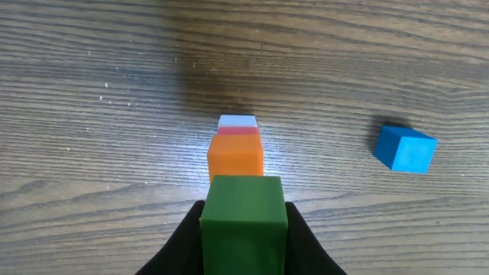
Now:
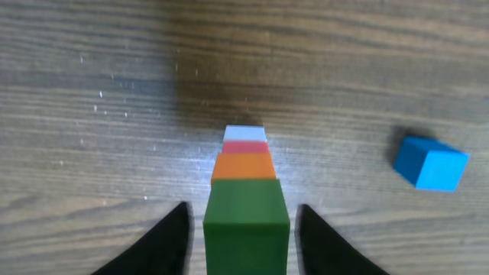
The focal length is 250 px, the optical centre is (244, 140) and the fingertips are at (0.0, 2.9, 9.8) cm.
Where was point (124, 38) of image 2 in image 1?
[128, 34]
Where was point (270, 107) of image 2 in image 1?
[260, 97]
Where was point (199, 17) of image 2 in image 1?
[197, 15]
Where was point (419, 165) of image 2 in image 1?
[394, 150]
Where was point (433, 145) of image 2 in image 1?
[408, 133]
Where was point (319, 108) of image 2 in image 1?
[305, 98]
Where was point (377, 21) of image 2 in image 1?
[356, 20]
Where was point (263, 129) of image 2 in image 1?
[254, 118]
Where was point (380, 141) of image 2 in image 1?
[361, 129]
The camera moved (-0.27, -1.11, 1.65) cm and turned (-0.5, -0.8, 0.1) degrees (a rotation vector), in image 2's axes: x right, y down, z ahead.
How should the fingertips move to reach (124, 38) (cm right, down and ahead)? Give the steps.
Match in image 1: (128, 34)
Lens distortion: small
Without the rotation = (128, 34) rotated by (0.5, 0.8, -0.1) degrees = (132, 32)
Disparity in x = 132 - 124 = 8 px, too small to triangulate
Depth ≈ 15.3 cm
Right of the camera = (x - centre x) · depth / focal length = (124 - 244) · 15.3 / 250 = -7.3 cm
Down from the camera = (y - centre y) · depth / focal length = (38 - 140) · 15.3 / 250 = -6.2 cm
Offset = (right, down, depth) - fingertips = (-7.3, -6.2, 15.3) - (0.0, 2.9, 9.8) = (-7.3, -9.1, 5.5) cm
If I closed now, would that point be between the fingertips? no
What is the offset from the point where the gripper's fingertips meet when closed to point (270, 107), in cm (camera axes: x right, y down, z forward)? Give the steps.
Match in image 1: (260, 97)
Lens distortion: small
Without the rotation = (260, 97) rotated by (0.5, 0.8, -0.1) degrees = (263, 95)
Disparity in y = 95 - 107 = -12 px
Pixels from centre = 95 - 140 = -45 px
Depth = (focal length · move down - pixels from centre · move ahead) / disparity = (250 · (-1.11) - (-45) · 1.65) / (-12) = (-277.5 - (-74.25)) / (-12) = -203.25 / (-12) = 16.9 cm
Right of the camera = (x - centre x) · depth / focal length = (270 - 244) · 16.9 / 250 = 1.8 cm
Down from the camera = (y - centre y) · depth / focal length = (107 - 140) · 16.9 / 250 = -2.2 cm
Offset = (right, down, depth) - fingertips = (1.8, -2.2, 16.9) - (0.0, 2.9, 9.8) = (1.8, -5.1, 7.1) cm
If I closed now, would that point be between the fingertips? no
